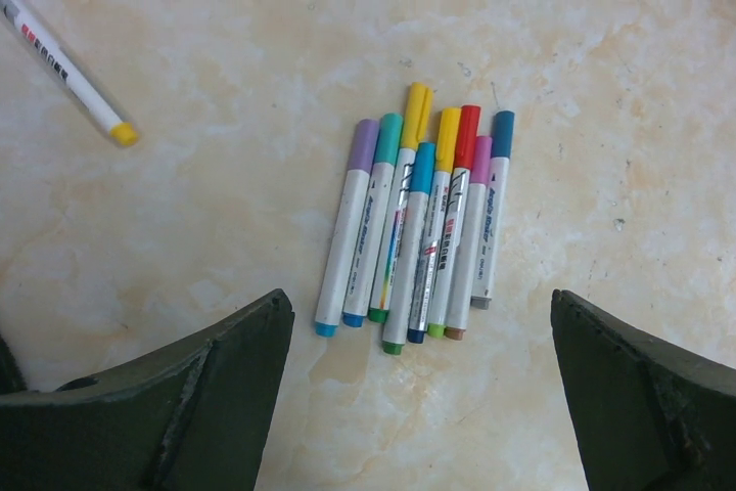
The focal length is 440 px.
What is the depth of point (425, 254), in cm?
25.5
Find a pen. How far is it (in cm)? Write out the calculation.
Location: (339, 260)
Opposite edges: (323, 336), (369, 120)
Apparent span = sqrt((369 - 323)**2 + (336 - 120)**2) = 221 px
Actual span ~ 12.2 cm
Distance = focal length * actual span / apparent span = 440 * 12.2 / 221 = 24.3 cm
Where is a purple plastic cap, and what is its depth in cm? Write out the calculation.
Location: (361, 158)
Opposite edges: (359, 169), (368, 118)
Apparent span = sqrt((368 - 359)**2 + (169 - 118)**2) = 52 px
Actual span ~ 2.9 cm
Distance = focal length * actual span / apparent span = 440 * 2.9 / 52 = 24.5 cm
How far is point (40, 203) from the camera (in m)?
0.212
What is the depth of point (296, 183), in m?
0.245
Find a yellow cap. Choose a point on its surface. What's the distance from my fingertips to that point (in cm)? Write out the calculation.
Where the fingertips would meet: at (421, 303), depth ~ 14.9 cm
Yellow cap: at (418, 107), depth ~ 25.7 cm
Ahead = object depth - fingertip depth = 25.7 - 14.9 = 10.8 cm
Right of the fingertips ~ -0.2 cm
Down from the fingertips ~ -9.9 cm
Distance = sqrt(ahead**2 + right**2 + down**2) = sqrt(10.8**2 + (-0.2)**2 + (-9.9)**2) = 14.7 cm
